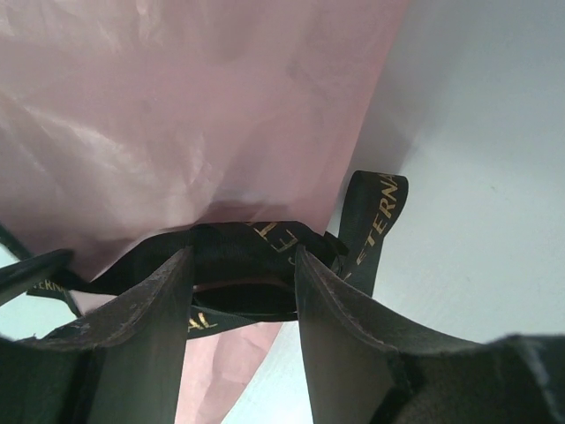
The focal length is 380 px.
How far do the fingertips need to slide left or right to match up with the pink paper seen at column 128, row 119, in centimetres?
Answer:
left by 4.5
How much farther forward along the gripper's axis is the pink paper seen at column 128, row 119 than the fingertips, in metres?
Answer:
0.040
